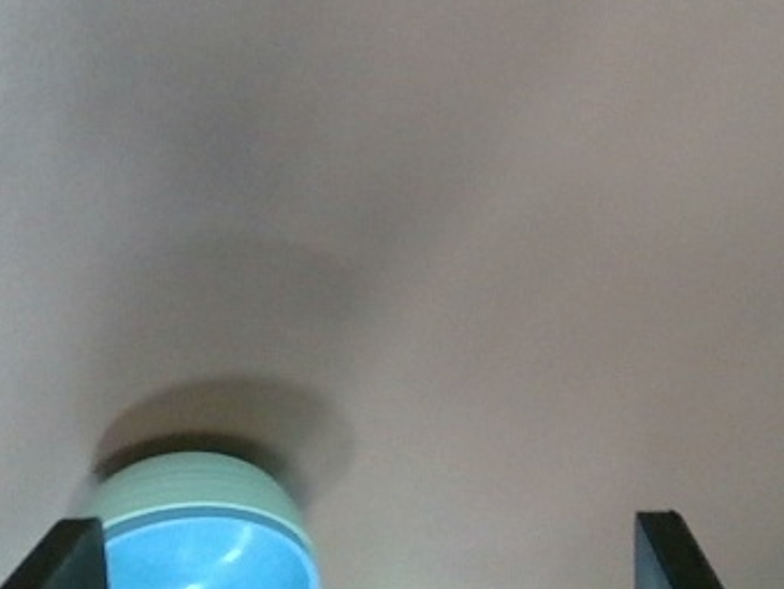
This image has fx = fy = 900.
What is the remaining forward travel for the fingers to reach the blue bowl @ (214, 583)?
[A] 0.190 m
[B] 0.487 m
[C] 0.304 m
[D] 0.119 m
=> [C]
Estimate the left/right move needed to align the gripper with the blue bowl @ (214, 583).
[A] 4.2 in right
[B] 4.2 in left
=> [B]
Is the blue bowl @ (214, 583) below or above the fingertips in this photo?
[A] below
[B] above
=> [A]
